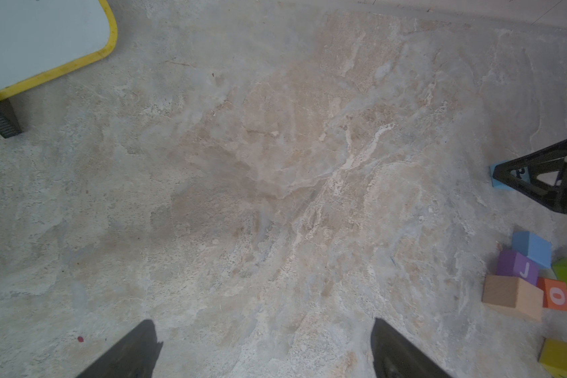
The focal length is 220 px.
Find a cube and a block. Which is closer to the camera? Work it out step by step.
Cube: pixel (527, 242), depth ≈ 24.1 cm
Block: pixel (512, 295), depth ≈ 21.2 cm
Comparison: 21.2 < 24.1
Closer: block
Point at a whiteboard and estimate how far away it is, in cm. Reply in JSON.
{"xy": [21, 31], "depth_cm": 16.5}
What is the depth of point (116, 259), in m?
0.182
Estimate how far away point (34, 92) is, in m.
0.196
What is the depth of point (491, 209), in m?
0.257
